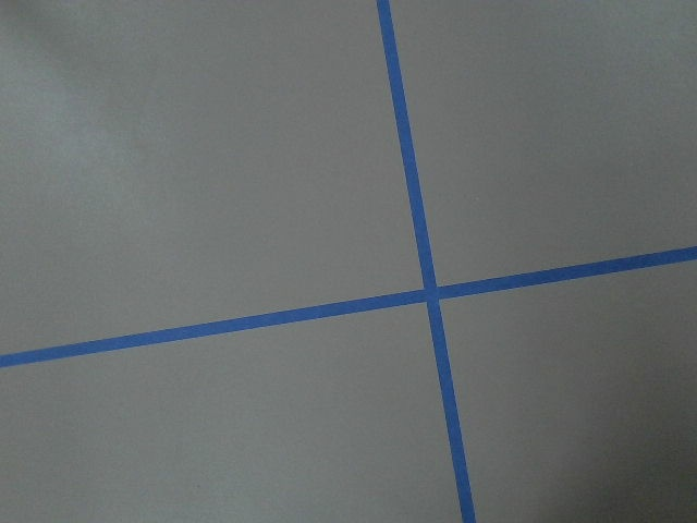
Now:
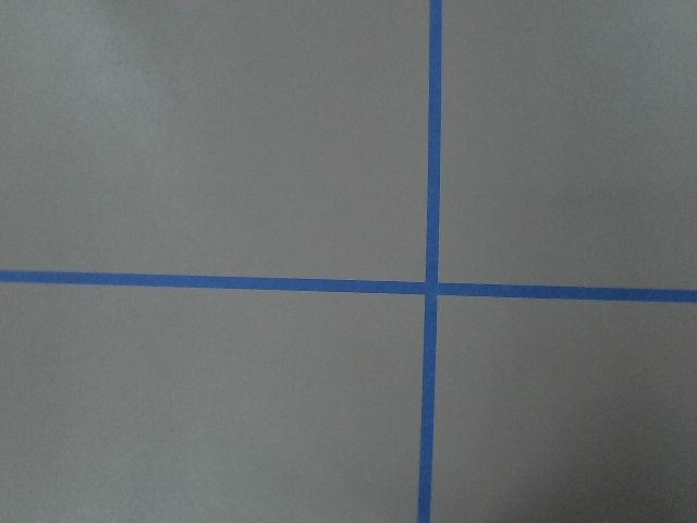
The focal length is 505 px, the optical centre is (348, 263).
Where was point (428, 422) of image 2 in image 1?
[454, 429]
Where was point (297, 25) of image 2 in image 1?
[250, 57]
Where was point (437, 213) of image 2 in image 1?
[423, 217]
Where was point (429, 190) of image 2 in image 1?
[411, 195]
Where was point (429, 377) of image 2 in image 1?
[447, 384]
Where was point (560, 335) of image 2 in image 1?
[570, 317]
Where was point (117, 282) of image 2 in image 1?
[116, 345]
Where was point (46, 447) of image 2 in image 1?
out of view
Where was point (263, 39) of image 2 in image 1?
[218, 77]
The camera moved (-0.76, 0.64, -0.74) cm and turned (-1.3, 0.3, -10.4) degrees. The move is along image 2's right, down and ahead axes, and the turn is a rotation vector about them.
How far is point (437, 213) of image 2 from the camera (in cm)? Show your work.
Same point in image 1: (423, 217)
Lens distortion: small
Corrected for the turn = (423, 217) rotated by (1.3, -0.3, 10.4) degrees = (429, 220)
Disparity in x = 429 - 437 = -8 px, too small to triangulate
Estimated depth ~ 40.5 cm
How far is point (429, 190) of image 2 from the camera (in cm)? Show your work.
Same point in image 1: (411, 195)
Lens distortion: small
Corrected for the turn = (411, 195) rotated by (1.3, -0.3, 10.4) degrees = (421, 196)
Disparity in x = 421 - 429 = -8 px, too small to triangulate
Estimated depth ~ 40.6 cm
